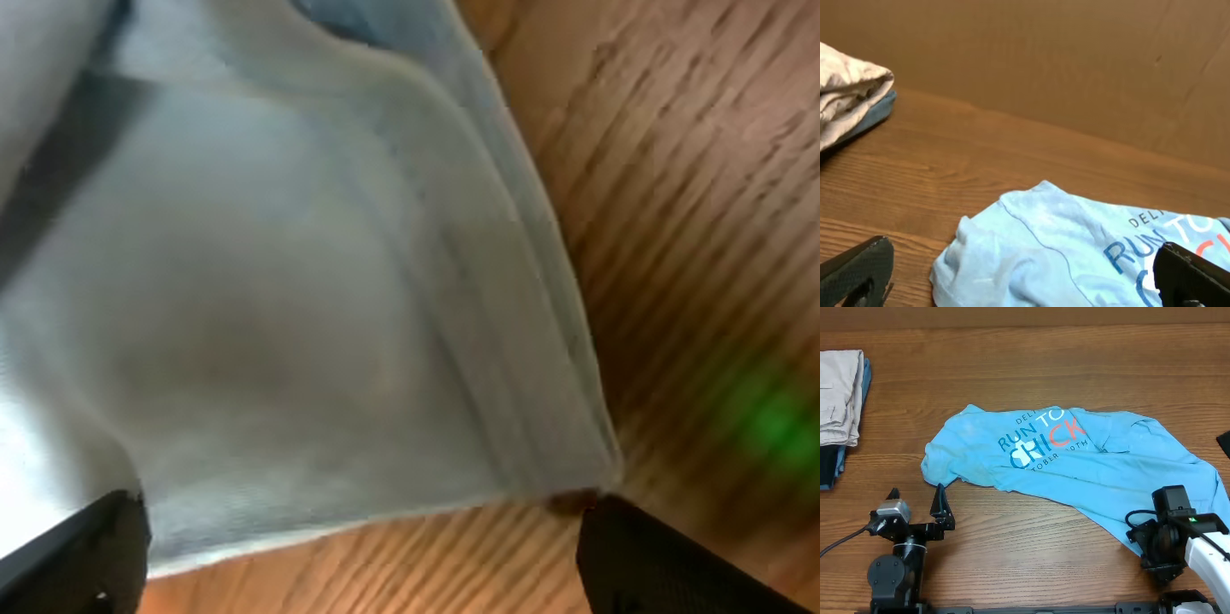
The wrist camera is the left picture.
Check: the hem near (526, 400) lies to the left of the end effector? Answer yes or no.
No

